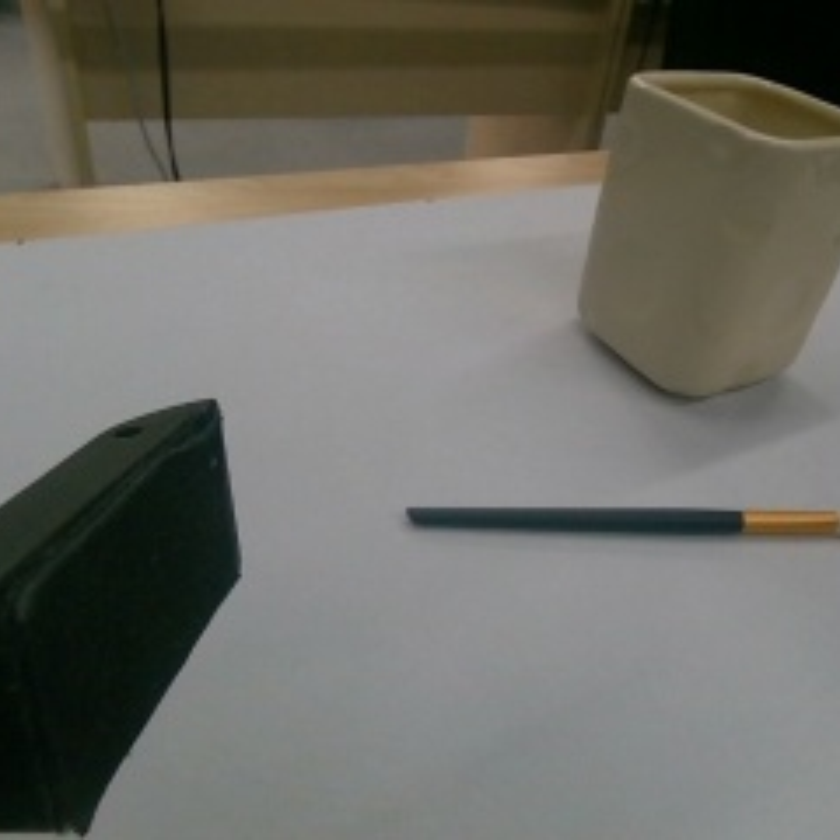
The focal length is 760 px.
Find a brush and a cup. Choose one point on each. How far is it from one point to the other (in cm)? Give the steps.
Brush: at (628, 523), depth ~ 24.7 cm
Cup: at (722, 229), depth ~ 26.4 cm
Difference in the image plane ~ 10.6 cm
Depth difference = 26.4 - 24.7 = 1.7 cm
Total distance = sqrt(difference in the image plane**2 + depth difference**2) = sqrt(10.6**2 + 1.7**2) = 10.7 cm
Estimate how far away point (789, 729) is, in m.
0.201
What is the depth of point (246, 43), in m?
1.418
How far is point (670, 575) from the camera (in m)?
0.237
